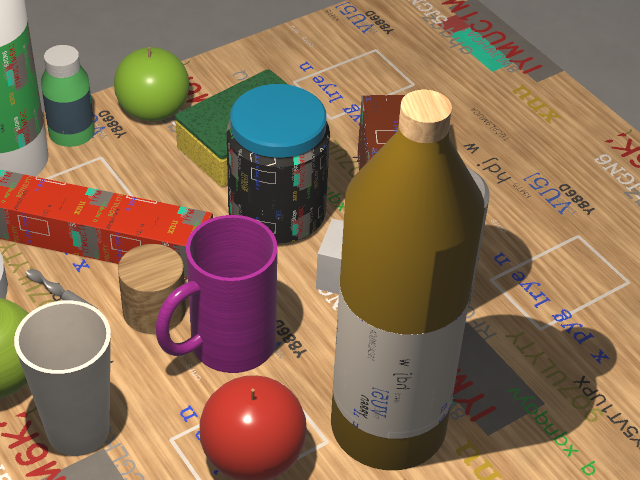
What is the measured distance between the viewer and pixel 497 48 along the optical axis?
1318mm

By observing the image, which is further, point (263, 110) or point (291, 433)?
point (263, 110)

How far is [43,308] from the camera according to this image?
916 mm

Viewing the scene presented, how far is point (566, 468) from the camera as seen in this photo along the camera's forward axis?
0.969m

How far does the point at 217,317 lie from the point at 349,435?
13.1 centimetres

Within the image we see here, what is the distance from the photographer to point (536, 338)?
1.055 meters

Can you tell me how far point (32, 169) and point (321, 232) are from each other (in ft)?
0.862

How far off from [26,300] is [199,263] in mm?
162

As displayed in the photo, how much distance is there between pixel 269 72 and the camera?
1216 mm

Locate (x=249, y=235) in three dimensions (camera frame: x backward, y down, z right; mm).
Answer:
(-999, -3, -54)

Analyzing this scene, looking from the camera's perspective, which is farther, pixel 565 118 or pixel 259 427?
pixel 565 118

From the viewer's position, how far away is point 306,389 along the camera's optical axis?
101.1 centimetres

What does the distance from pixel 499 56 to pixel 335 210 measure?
0.279m

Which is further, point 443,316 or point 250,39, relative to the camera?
point 250,39

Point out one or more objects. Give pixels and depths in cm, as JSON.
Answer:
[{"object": "cylinder", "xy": [149, 285], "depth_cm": 101.1}, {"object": "cup", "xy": [74, 390], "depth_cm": 89.5}]

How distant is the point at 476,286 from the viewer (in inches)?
42.99

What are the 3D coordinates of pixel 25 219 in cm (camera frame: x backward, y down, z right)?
(-108.5, -1.7, -24.3)

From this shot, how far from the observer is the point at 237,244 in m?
1.009
